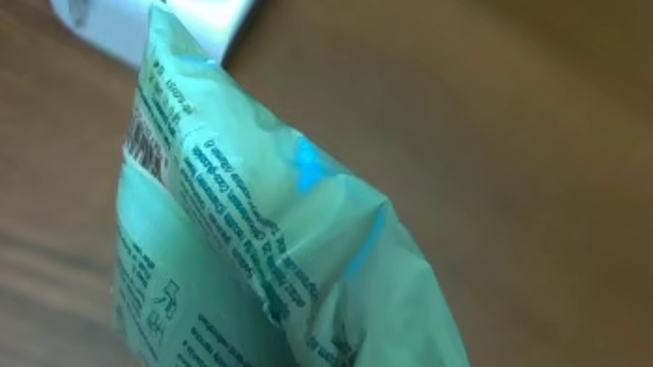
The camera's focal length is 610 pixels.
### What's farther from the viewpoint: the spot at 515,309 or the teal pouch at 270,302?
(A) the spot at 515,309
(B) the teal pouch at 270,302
A

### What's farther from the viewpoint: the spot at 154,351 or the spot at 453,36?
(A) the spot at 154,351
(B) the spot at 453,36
B

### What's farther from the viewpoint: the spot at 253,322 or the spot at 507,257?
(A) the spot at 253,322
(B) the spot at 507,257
B

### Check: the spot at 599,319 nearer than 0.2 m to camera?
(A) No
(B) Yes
A

